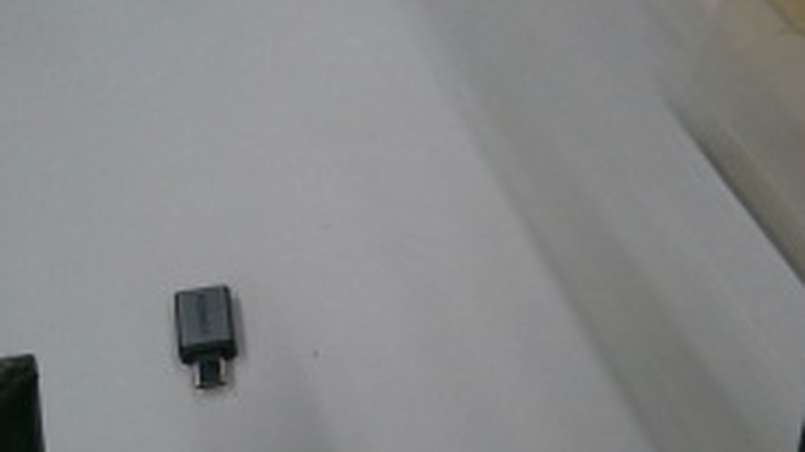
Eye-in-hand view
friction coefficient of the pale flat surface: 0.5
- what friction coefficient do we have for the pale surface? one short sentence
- The pale surface has a friction coefficient of 0.5.
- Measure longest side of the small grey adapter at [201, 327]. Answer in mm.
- About 27 millimeters, I think.
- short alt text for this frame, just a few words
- Small dark adapter on a pale surface
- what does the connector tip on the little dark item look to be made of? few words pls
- Shiny metal
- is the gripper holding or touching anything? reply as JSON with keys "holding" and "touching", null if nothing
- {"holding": null, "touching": null}
